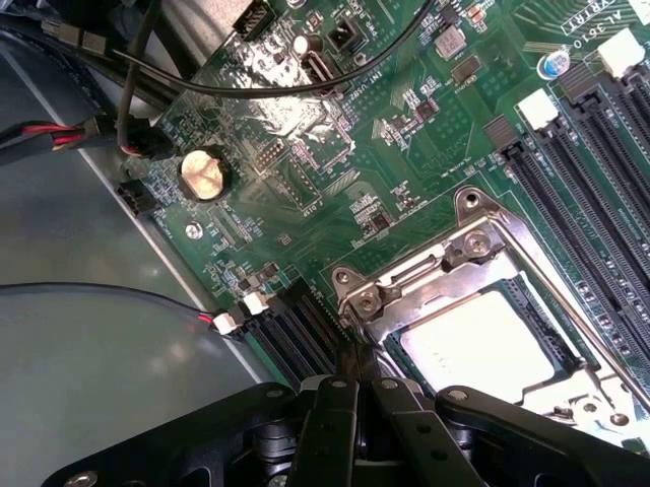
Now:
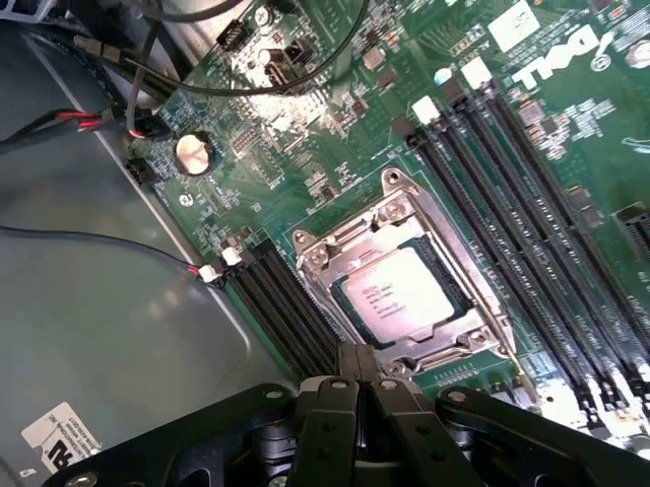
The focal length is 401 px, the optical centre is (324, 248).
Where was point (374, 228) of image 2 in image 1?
[445, 267]
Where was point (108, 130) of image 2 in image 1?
[94, 147]
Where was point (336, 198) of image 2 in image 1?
[392, 227]
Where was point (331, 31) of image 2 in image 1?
[390, 9]
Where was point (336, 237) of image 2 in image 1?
[394, 278]
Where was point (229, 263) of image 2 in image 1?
[252, 312]
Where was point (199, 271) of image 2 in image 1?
[214, 321]
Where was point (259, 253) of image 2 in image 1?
[290, 298]
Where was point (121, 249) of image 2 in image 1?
[113, 298]
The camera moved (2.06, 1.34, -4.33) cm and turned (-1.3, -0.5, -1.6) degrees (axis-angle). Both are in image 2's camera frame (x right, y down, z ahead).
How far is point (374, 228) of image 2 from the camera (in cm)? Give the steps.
Match in image 1: (445, 267)
Lens distortion: small
Corrected for the turn = (445, 267) rotated by (1.3, 0.5, 1.6) degrees = (448, 261)
Disparity in x = 448 - 374 = 74 px
Pixels from centre = 448 - 324 = 124 px
Depth = (focal length * move right - pixels from centre * move ahead) / disparity = (401 * 2.06 - 124 * (-4.33)) / 74 = (826.06 - (-536.92)) / 74 = 1362.98 / 74 = 18.4 cm
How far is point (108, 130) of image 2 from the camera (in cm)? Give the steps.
Match in image 1: (94, 147)
Lens distortion: small
Corrected for the turn = (94, 147) rotated by (1.3, 0.5, 1.6) degrees = (100, 131)
Disparity in x = 100 - 108 = -8 px, too small to triangulate
Depth ~ 22.3 cm
